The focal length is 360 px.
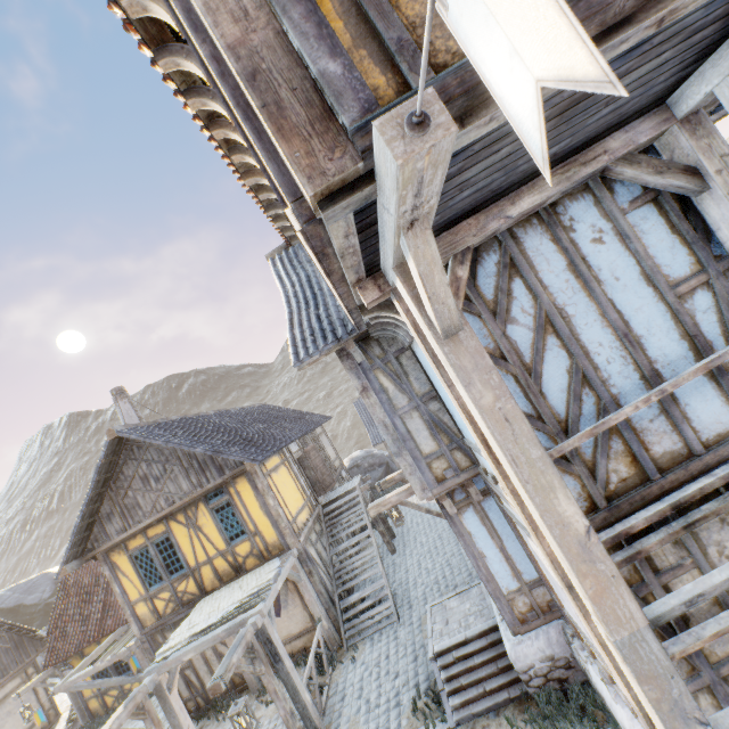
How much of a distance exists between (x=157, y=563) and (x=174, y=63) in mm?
13107

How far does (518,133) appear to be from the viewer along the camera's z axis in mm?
872

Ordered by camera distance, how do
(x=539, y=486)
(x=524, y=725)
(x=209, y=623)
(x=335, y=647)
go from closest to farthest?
(x=539, y=486) < (x=524, y=725) < (x=209, y=623) < (x=335, y=647)

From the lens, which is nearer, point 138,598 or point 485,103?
point 485,103

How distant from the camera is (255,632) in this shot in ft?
27.1

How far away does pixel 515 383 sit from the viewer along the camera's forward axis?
3.41 meters

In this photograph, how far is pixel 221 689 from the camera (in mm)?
6344

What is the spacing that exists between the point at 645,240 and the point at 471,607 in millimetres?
8128

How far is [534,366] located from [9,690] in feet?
85.4

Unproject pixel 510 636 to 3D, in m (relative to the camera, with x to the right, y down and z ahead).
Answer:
(2.62, 4.87, 6.53)

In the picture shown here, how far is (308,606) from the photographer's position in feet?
36.9

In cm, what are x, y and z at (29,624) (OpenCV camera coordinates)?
(-2675, 2075, 2906)

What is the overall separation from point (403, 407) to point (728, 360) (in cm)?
396

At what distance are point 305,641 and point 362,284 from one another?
12381 mm

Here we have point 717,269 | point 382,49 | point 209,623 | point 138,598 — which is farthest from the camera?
point 138,598

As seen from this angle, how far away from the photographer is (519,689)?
6414 millimetres

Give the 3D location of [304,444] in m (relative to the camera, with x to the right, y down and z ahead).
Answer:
(-2.87, 3.86, 17.52)

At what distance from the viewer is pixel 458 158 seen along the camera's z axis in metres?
2.07

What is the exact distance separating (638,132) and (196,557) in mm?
13904

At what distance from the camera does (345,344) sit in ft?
19.6

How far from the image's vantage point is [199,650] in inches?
324

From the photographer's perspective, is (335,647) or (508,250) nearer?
(508,250)
